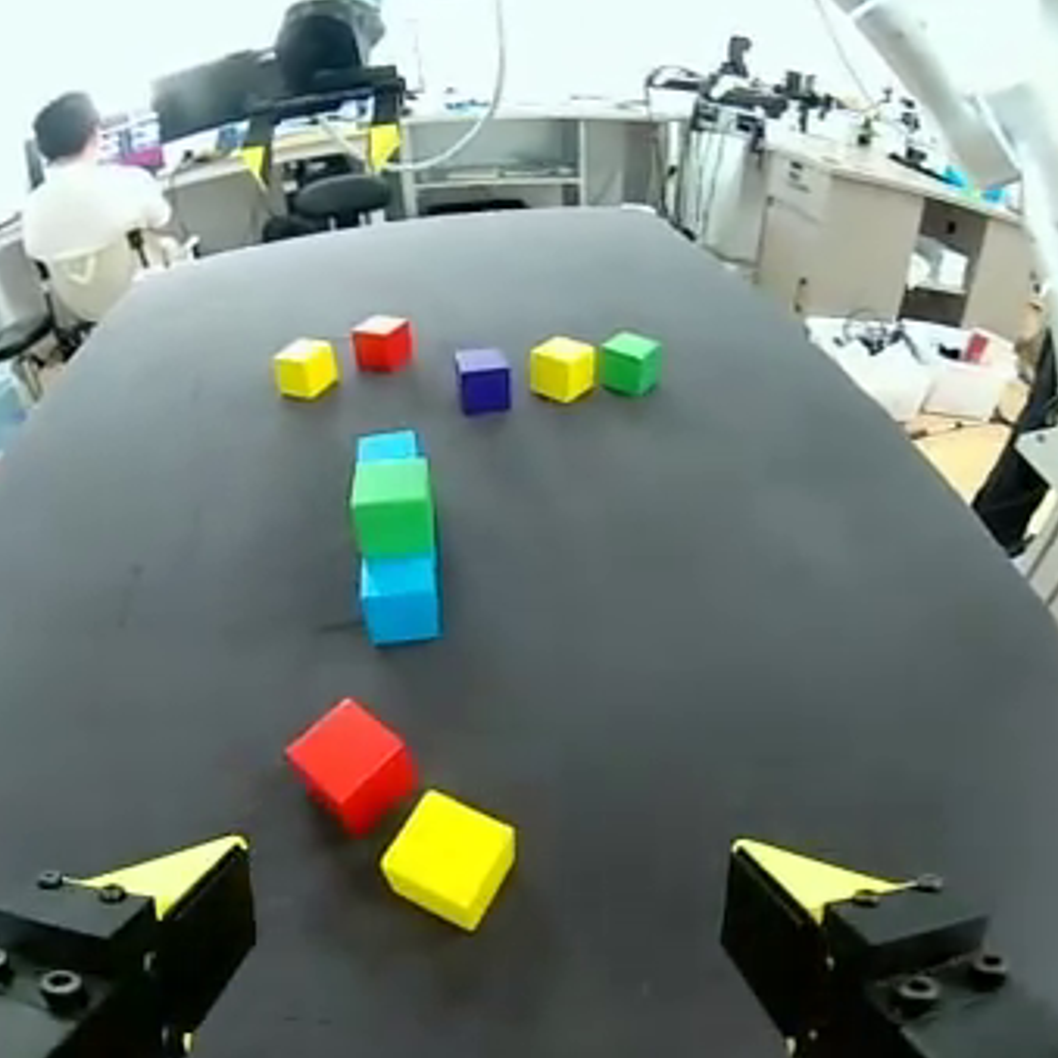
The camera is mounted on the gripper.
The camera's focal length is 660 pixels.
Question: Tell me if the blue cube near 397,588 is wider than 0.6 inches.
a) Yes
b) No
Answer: a

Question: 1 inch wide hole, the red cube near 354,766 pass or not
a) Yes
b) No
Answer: b

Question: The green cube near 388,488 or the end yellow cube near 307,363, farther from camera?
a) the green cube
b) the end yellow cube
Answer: b

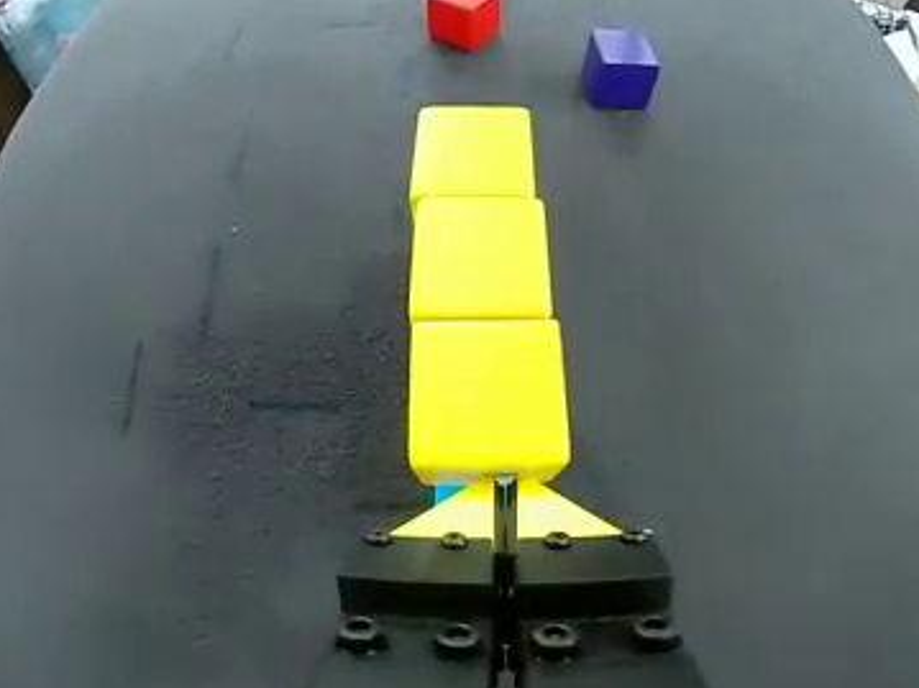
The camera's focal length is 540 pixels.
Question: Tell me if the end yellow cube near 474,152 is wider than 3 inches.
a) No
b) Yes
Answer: a

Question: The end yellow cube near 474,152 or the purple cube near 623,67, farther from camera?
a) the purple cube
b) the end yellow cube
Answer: a

